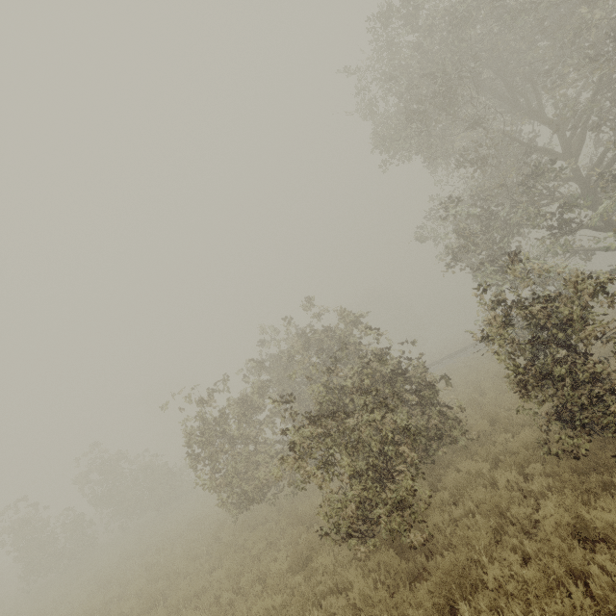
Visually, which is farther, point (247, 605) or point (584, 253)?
point (584, 253)

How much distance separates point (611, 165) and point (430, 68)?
7786mm

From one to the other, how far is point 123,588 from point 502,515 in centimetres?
1467

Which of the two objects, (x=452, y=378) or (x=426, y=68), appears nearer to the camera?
(x=426, y=68)

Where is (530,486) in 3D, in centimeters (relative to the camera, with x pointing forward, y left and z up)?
(645, -466, -374)

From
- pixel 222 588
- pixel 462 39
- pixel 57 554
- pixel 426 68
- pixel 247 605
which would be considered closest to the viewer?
pixel 247 605

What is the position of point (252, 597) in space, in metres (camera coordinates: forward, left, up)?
(7.45, 1.34, -6.99)

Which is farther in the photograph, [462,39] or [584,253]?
[584,253]

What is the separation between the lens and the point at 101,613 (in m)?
10.4

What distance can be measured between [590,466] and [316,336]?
881 cm

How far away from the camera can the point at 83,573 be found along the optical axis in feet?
55.4

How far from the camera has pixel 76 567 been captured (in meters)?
19.9

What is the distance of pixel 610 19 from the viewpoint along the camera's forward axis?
366 inches

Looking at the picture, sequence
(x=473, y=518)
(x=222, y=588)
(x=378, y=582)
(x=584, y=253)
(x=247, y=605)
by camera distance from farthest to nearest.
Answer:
(x=584, y=253) → (x=222, y=588) → (x=247, y=605) → (x=473, y=518) → (x=378, y=582)

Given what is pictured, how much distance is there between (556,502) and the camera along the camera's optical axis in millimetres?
5566

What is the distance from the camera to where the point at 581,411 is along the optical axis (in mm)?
5852

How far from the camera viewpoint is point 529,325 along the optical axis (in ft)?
20.9

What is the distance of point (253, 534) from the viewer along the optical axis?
10.1 m

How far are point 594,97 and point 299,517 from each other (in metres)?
18.2

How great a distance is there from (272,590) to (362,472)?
11.2ft

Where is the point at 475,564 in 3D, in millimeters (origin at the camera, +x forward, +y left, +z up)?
(5613, -3061, -4675)

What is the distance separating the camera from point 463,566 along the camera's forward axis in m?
5.34

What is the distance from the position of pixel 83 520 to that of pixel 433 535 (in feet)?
84.8
